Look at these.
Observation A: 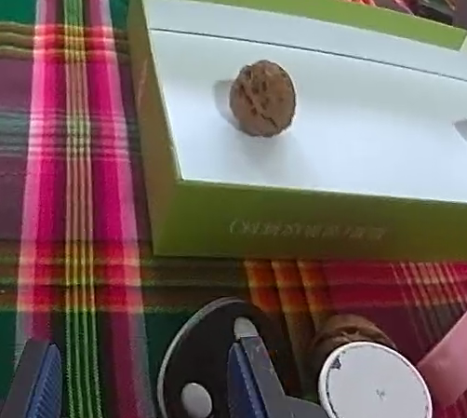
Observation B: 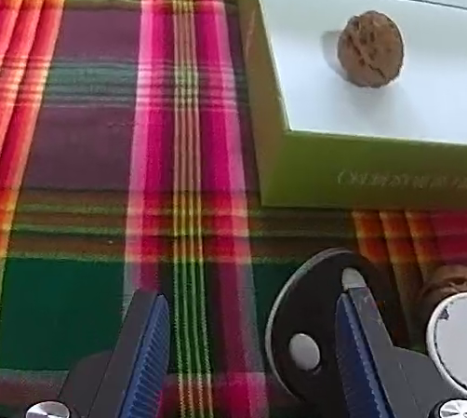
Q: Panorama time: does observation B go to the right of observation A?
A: no
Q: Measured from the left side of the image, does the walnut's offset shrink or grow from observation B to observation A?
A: shrink
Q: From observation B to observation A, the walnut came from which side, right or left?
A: right
